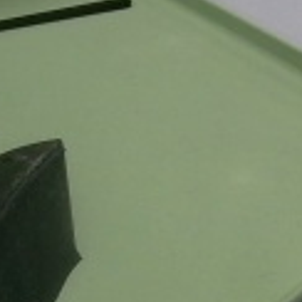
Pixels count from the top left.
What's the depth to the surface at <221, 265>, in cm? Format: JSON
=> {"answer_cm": 21.2}
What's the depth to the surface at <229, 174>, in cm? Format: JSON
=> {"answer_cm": 24.9}
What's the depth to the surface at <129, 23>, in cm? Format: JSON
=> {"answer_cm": 36.6}
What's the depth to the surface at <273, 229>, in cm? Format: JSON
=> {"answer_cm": 22.0}
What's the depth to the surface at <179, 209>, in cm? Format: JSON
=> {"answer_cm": 23.9}
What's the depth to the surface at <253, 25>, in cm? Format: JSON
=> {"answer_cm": 32.0}
